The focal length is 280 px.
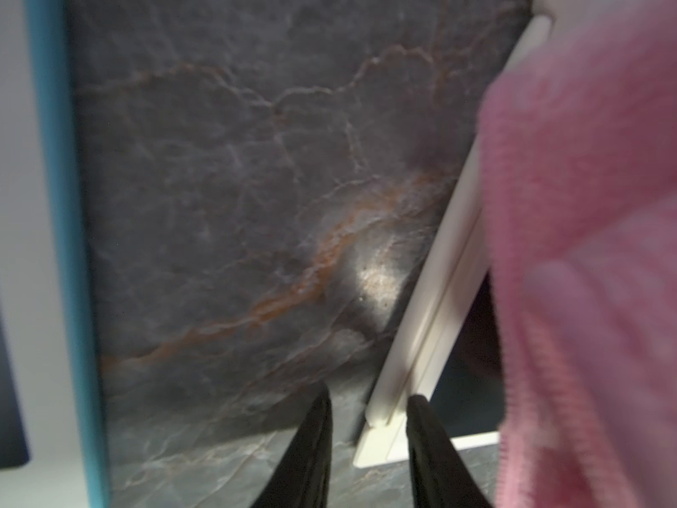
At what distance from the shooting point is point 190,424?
0.085 m

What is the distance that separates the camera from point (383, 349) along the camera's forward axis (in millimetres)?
93

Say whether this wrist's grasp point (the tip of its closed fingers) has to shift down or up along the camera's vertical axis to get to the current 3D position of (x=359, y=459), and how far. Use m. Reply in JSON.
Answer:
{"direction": "down", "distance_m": 0.022}

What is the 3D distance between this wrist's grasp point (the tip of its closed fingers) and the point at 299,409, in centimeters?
2.0

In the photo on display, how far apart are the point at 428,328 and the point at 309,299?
0.038 metres

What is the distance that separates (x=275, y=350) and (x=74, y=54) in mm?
70

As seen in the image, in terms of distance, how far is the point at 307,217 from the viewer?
70 millimetres

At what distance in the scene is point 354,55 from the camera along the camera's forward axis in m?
0.059

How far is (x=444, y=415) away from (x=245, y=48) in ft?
0.392

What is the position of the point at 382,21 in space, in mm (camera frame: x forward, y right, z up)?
(58, 9, 45)

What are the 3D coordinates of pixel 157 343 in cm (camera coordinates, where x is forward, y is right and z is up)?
(7.3, -4.4, -2.0)

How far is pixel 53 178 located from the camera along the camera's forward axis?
2.09 inches

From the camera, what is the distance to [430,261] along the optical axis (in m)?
0.082

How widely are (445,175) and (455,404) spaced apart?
0.078 m

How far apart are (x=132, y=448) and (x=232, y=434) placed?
0.025 m

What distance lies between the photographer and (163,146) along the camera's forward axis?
58 mm

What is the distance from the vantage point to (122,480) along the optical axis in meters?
0.087

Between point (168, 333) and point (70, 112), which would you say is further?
point (168, 333)

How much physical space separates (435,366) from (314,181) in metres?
0.068

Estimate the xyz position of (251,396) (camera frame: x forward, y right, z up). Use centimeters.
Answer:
(8.7, -2.5, -3.9)

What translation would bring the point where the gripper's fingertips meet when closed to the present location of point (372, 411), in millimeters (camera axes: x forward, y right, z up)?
(3, 4, -2)

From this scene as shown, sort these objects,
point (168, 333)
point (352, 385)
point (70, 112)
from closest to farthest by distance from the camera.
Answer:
1. point (70, 112)
2. point (168, 333)
3. point (352, 385)

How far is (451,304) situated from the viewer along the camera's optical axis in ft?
0.274

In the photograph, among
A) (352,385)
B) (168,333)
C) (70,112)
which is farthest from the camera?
(352,385)

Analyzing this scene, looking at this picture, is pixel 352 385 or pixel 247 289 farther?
pixel 352 385

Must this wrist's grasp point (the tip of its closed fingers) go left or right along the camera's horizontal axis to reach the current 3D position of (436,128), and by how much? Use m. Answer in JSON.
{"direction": "right", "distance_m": 0.017}
